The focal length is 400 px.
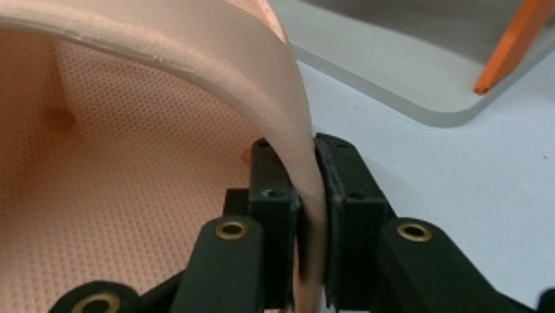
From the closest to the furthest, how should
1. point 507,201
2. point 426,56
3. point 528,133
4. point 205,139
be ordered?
point 205,139
point 507,201
point 528,133
point 426,56

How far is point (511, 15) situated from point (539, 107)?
97mm

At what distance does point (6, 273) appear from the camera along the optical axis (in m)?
0.10

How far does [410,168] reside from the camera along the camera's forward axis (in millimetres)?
220

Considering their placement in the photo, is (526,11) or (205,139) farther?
(526,11)

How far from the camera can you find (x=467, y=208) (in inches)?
7.84

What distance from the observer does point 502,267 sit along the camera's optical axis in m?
0.18

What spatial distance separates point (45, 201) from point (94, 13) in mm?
86

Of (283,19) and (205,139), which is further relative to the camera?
(283,19)

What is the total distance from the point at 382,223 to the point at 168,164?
0.345ft

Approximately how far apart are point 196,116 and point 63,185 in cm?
5.6

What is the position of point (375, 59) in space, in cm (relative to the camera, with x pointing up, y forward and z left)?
(6.8, 27.9, -6.8)

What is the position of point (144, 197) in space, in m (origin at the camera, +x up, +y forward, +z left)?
(-0.015, 0.143, 0.048)

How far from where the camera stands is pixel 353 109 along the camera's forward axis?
0.844 feet

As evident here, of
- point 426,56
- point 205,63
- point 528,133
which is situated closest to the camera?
point 205,63

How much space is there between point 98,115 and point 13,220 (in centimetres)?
5.2

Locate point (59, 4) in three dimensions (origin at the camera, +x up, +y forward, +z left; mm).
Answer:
(27, 68, 39)

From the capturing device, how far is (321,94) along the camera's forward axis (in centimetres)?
27.1

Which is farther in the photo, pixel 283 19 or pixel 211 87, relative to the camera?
pixel 283 19

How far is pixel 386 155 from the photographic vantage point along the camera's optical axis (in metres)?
0.23

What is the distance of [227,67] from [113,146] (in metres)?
0.10

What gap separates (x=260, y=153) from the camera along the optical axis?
9.2 cm

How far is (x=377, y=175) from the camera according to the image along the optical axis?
21.8 cm
